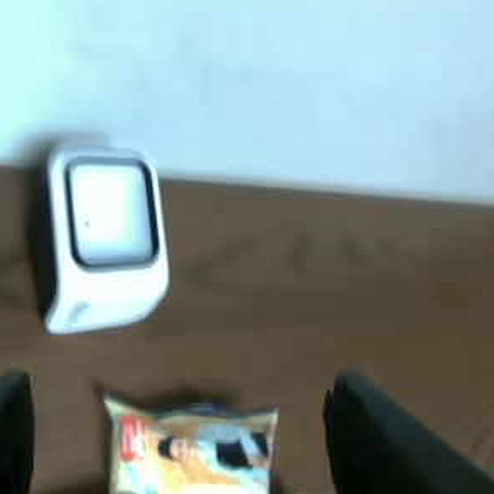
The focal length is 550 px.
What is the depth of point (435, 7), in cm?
42.7
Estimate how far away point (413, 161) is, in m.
0.665
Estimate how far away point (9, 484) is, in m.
0.085
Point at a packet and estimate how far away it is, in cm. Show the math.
Pixel: (193, 452)
Edge pixels: (112, 452), (272, 452)
Apparent span = 272 − 112 = 160 px
Physical span ≈ 11.1 cm
Depth = focal length × physical span ÷ apparent span = 550 × 11.1 ÷ 160 = 38.2 cm
